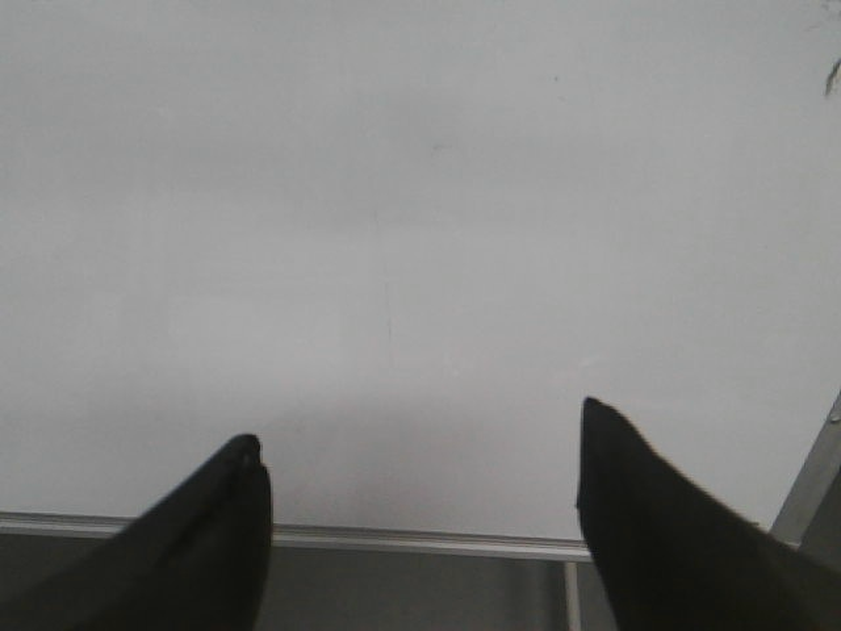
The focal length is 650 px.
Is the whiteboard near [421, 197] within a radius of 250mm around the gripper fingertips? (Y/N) Y
